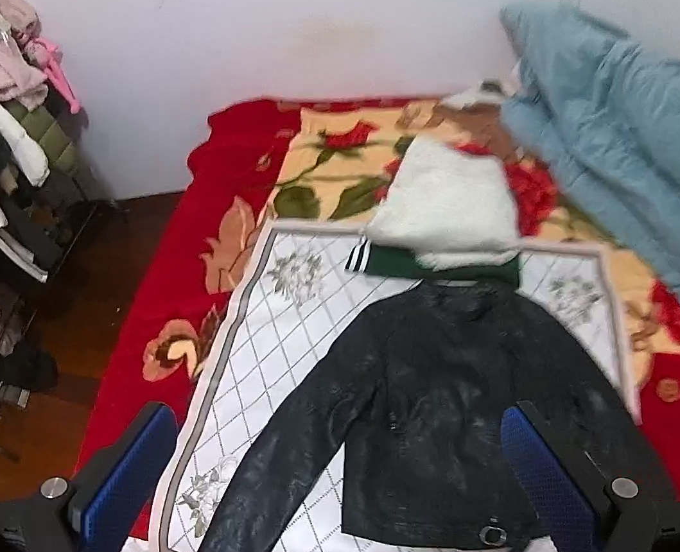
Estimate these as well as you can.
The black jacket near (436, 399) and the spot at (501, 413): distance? Around 114 millimeters.
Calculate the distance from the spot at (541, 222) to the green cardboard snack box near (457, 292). I can't find the green cardboard snack box in this picture.
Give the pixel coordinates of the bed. (155, 302)
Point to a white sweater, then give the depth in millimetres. (446, 207), 702 millimeters
